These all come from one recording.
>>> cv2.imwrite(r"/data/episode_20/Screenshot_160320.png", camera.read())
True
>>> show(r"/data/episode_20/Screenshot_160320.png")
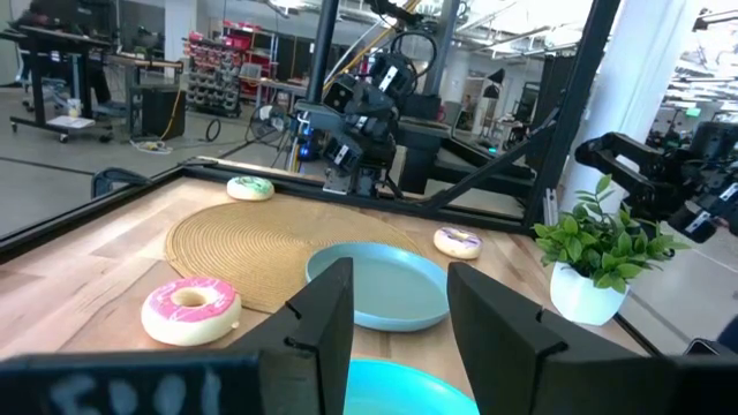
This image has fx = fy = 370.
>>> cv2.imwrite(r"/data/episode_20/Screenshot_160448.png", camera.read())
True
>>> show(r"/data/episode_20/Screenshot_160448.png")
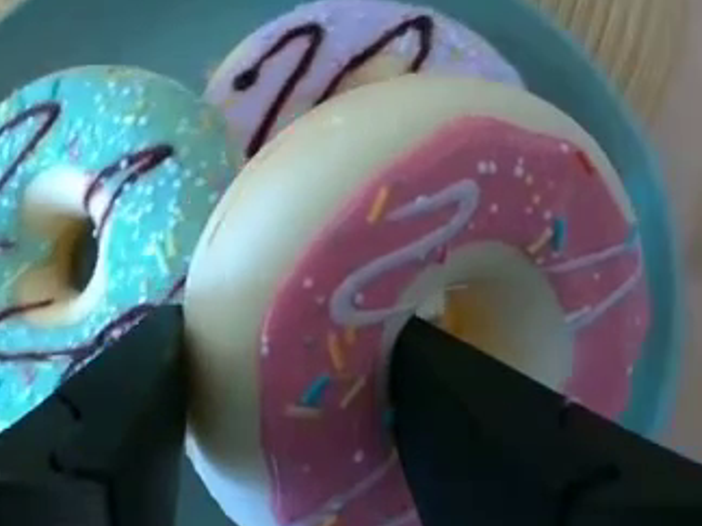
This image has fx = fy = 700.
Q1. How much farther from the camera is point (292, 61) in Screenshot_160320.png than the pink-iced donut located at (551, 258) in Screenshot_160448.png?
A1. 4.163 m.

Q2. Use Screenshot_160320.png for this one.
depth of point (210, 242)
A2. 0.506 m.

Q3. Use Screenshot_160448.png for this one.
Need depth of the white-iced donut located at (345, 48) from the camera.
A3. 0.172 m.

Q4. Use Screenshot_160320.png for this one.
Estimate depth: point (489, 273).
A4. 0.578 m.

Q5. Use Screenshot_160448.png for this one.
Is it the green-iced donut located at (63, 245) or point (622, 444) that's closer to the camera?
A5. Point (622, 444).

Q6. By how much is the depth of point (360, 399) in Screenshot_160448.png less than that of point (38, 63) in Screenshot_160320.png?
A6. 2.923 m.

